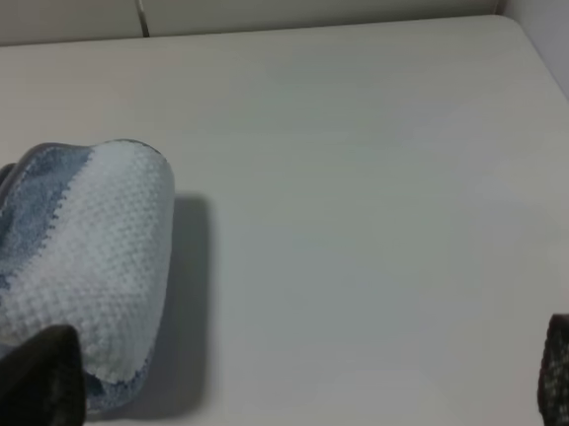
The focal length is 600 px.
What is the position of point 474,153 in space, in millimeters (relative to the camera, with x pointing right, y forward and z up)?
(168, 532, 53)

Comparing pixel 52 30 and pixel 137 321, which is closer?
pixel 137 321

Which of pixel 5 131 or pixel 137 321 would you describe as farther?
pixel 5 131

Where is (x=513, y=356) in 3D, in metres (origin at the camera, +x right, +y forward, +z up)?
(0.152, 0.400, -0.095)

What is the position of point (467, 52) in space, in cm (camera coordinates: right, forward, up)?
(19.3, 63.3, 16.9)

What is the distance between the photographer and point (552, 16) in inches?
23.30

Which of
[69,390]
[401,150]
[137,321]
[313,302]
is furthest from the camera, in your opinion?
[401,150]

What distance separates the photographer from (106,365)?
34.1 cm

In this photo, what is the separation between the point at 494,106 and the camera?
57.4 cm

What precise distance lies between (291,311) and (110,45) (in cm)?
38.9

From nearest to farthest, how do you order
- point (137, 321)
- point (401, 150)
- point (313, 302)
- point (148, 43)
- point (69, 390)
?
point (69, 390)
point (137, 321)
point (313, 302)
point (401, 150)
point (148, 43)

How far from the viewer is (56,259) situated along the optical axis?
15.01 inches

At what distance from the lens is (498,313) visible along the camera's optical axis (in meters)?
0.423

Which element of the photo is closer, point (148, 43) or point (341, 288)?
point (341, 288)

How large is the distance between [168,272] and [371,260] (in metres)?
0.154

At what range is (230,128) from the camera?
1.841 feet

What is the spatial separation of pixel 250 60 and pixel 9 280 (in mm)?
373

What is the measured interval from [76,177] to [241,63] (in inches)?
10.16

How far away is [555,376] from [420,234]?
1.156 ft

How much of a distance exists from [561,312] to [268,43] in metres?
0.402

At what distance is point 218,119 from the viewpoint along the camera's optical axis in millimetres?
570

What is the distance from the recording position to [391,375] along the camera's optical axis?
1.292 ft

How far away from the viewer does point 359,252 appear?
0.461 m
